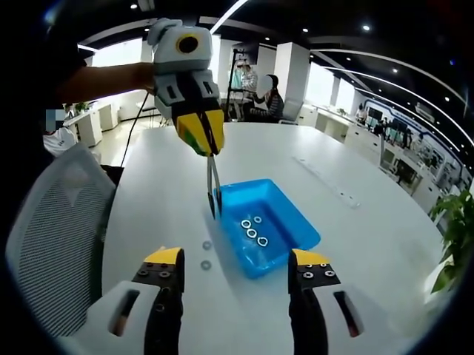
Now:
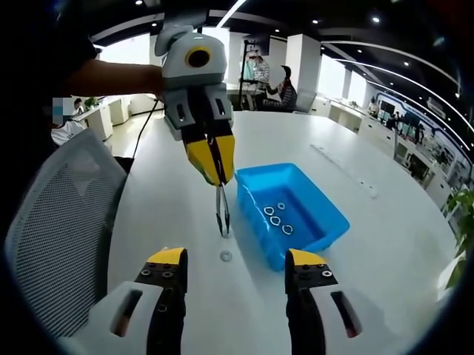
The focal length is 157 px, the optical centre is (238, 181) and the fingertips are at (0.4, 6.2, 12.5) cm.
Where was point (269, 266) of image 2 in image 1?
[245, 275]
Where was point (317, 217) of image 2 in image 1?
[291, 230]
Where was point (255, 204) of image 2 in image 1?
[233, 218]
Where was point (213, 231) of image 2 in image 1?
[195, 241]
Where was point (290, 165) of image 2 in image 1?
[267, 181]
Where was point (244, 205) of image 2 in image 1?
[223, 219]
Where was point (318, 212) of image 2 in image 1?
[292, 225]
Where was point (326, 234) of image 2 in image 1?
[299, 245]
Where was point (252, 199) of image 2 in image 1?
[231, 213]
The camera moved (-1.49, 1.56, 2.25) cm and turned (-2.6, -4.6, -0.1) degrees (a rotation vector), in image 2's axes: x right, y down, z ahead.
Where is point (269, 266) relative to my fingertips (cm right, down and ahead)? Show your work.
Match in image 1: (245, 275)
Lens distortion: too large to triangulate
Depth by eye: about 18.2 cm
Right of the camera: about 4.2 cm
Down from the camera: about 11.3 cm
From the fingertips = (right, down, depth) - fingertips = (4.2, 11.3, 18.2) - (0.4, 6.2, 12.5) = (3.8, 5.1, 5.7) cm
If I closed now, would that point be between the fingertips? no
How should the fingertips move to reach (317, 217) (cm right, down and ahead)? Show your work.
Match in image 1: (291, 230)
Lens distortion: too large to triangulate
Depth by eye: about 23.3 cm
Right of the camera: about 13.2 cm
Down from the camera: about 6.1 cm
From the fingertips = (right, down, depth) - fingertips = (13.2, 6.1, 23.3) - (0.4, 6.2, 12.5) = (12.8, -0.1, 10.8) cm
If I closed now, would that point be between the fingertips? no
